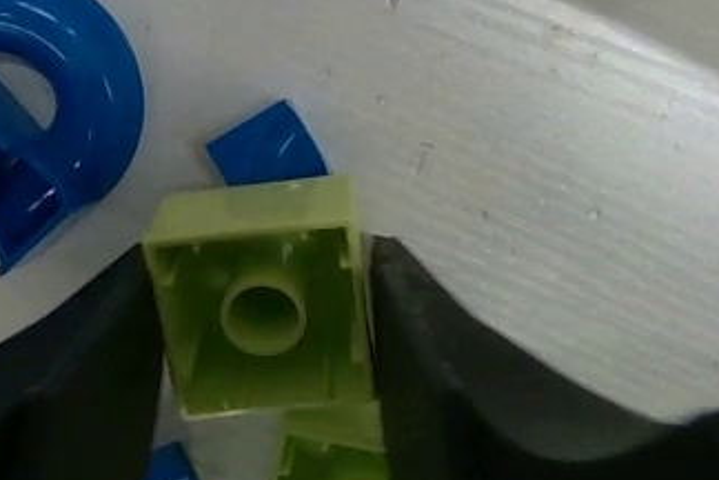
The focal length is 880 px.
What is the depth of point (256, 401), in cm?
13.5
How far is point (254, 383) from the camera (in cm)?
13.7
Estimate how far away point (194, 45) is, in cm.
15.6
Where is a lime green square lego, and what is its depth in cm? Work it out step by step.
Pixel: (258, 263)
Endpoints: (246, 187), (268, 406)
Span in pixels = √((268 − 246)² + (406 − 187)²) = 220 px
Actual span ≈ 3.4 cm
Depth = focal length × actual span / span in pixels = 880 × 3.4 / 220 = 13.6 cm
